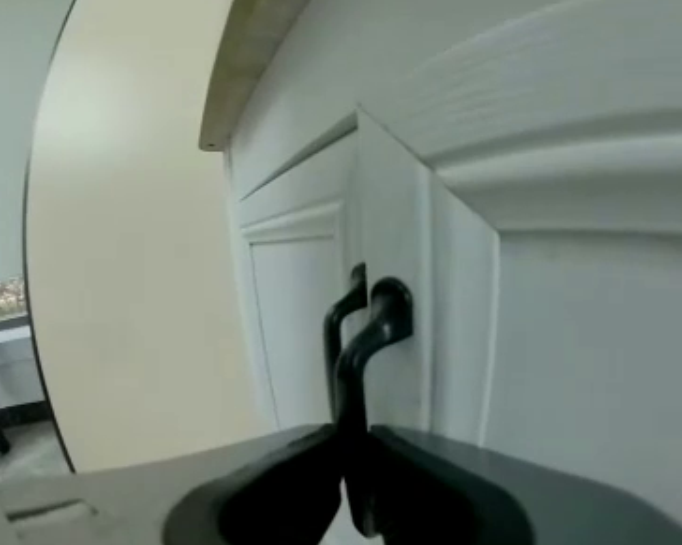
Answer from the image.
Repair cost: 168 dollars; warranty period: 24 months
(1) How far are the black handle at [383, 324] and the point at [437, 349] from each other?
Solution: ~0.8 in.
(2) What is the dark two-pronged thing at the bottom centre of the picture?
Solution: The gripper's fingers
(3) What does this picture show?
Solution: A gripper with dark fingers is at one of two black handles on white panelled cabinet doors, with a plain cream surface to the left.
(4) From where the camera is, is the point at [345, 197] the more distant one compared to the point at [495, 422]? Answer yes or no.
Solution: Yes.
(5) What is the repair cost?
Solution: 168 dollars
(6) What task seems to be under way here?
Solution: Opening or closing a cabinet door
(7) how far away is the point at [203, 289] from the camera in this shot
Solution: ~22.9 in.
